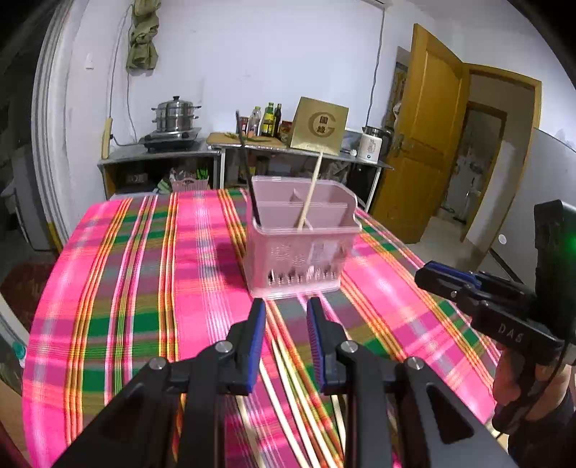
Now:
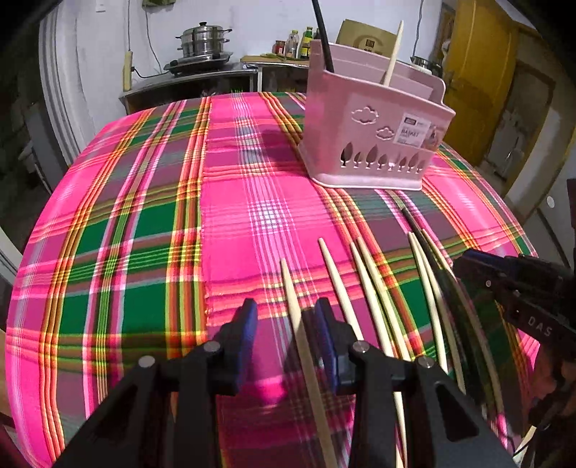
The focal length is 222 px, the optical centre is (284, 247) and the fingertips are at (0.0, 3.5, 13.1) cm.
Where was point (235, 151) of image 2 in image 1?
[196, 266]
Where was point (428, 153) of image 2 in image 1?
[340, 261]
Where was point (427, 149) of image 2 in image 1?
[338, 259]
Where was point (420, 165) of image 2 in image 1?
[335, 271]
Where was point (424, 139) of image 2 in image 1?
[333, 255]
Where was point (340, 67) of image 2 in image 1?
[267, 211]
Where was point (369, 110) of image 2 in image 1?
[284, 249]
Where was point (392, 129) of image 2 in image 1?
[304, 256]
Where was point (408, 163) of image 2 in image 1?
[323, 272]
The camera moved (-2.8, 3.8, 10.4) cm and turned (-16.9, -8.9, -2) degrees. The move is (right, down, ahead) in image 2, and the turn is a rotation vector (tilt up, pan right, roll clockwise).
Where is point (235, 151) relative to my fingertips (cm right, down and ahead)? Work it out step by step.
Match in image 1: (196, 266)
Lens distortion: too large to triangulate
Estimated depth ≈ 23.8 cm
Right of the camera ≈ -5.7 cm
Down from the camera ≈ -11.2 cm
From the fingertips = (right, down, depth) − fingertips = (-5.7, -11.2, 23.8) − (0.0, 3.5, 13.1) = (-5.7, -14.7, 10.7) cm
Between the fingers? no
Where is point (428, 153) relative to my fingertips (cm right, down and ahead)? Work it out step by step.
Match in image 1: (340, 261)
Lens distortion: too large to triangulate
Estimated depth ≈ 18.8 cm
Right of the camera ≈ 15.6 cm
Down from the camera ≈ -10.1 cm
From the fingertips = (right, down, depth) − fingertips = (15.6, -10.1, 18.8) − (0.0, 3.5, 13.1) = (15.6, -13.6, 5.7) cm
Between the fingers? no
